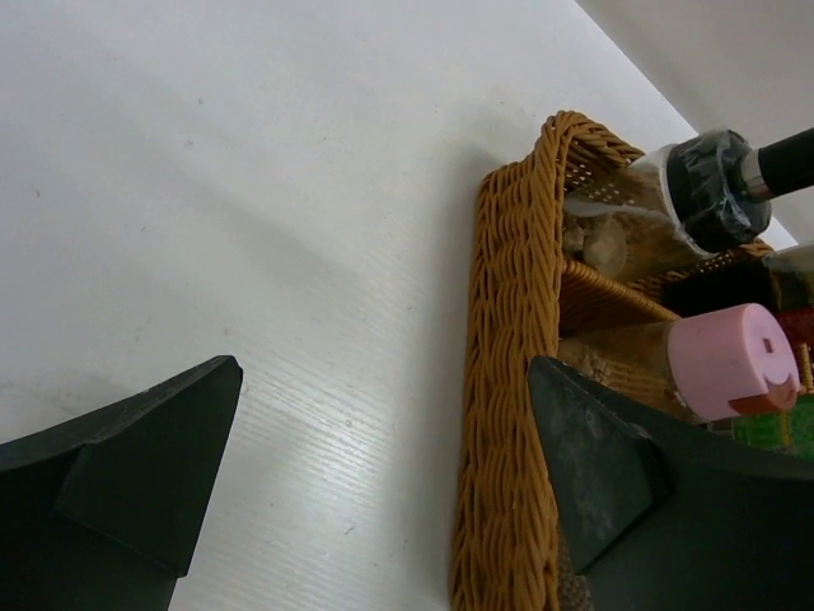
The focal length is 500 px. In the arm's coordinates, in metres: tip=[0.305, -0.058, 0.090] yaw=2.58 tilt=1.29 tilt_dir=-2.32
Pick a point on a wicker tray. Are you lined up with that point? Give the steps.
Wicker tray: at (529, 293)
Where the gripper would land if it went straight down: (285, 406)
Error right in the image ≈ 0.096 m
Error up in the image ≈ 0.054 m
Image right, in the arm's axes = (cos(yaw), sin(yaw)) = (cos(2.58), sin(2.58)) = (-0.846, 0.533)
Image up, in the arm's axes = (-sin(yaw), cos(yaw)) = (-0.533, -0.846)
Move = error right · image right + error up · image up = 0.096 · (-0.846, 0.533) + 0.054 · (-0.533, -0.846) = (-0.110, 0.005) m
New position = tip + move = (0.305, -0.058) + (-0.110, 0.005) = (0.195, -0.053) m
Length of the move = √((-0.110)² + 0.005²) = 0.110 m
Lined up (within 0.02 m)? 0.110 ≥ 0.02, so no
